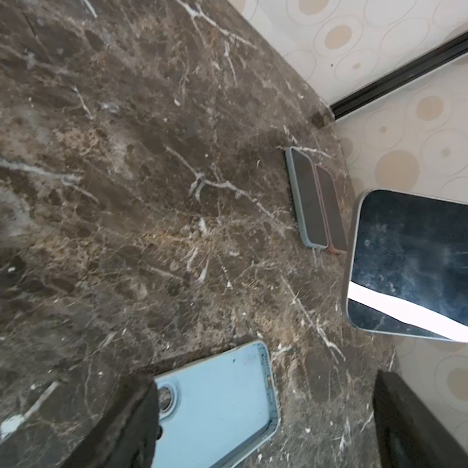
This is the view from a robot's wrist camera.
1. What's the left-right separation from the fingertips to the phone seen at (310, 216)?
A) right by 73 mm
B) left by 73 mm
A
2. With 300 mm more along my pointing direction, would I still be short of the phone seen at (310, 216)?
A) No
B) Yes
B
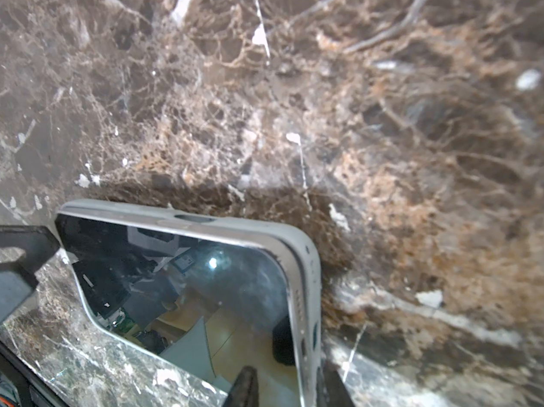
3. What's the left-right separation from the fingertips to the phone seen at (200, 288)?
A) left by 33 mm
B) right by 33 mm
A
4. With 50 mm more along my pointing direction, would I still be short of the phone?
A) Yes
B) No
B
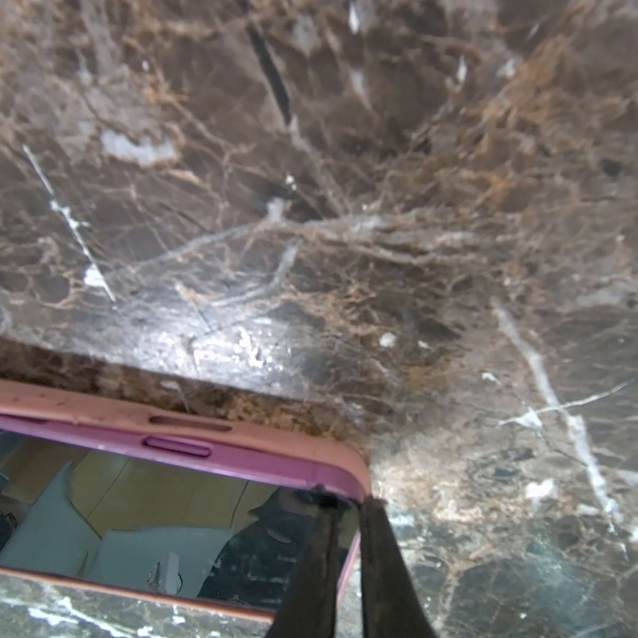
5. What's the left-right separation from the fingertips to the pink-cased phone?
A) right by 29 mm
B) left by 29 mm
B
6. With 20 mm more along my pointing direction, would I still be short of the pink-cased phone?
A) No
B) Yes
A
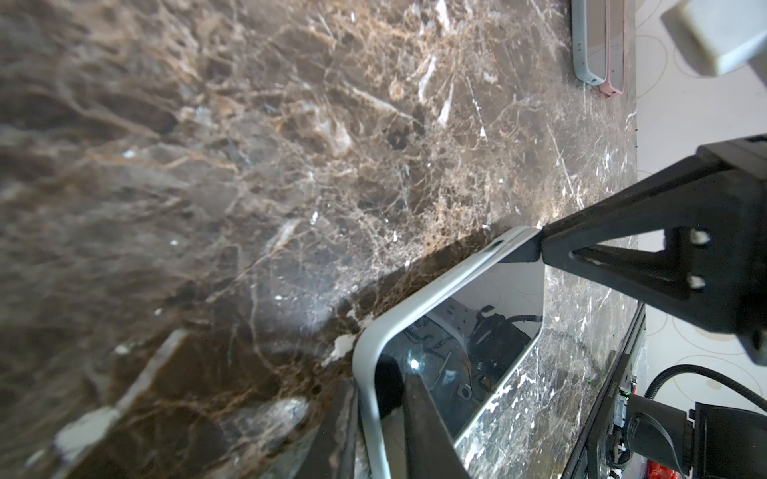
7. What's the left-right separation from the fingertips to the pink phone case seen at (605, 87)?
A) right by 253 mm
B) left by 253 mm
A
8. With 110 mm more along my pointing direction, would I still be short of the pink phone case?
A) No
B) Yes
B
